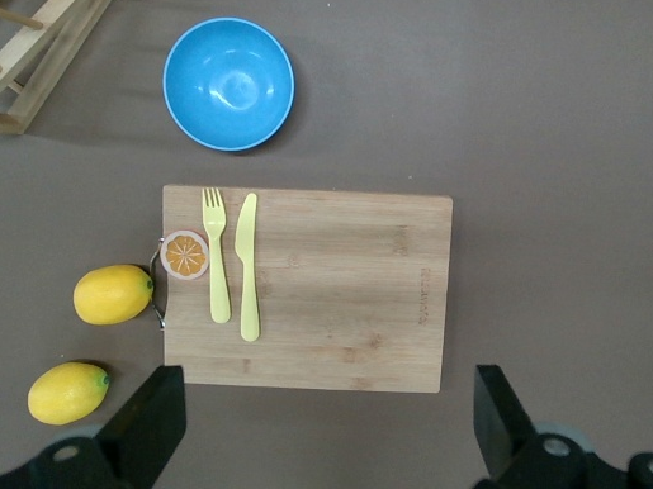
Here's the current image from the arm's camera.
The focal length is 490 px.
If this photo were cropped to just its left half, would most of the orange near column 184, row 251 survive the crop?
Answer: Yes
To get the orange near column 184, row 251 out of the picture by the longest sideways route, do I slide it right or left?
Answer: Right
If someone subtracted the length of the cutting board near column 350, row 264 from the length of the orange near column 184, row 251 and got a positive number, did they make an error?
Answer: Yes
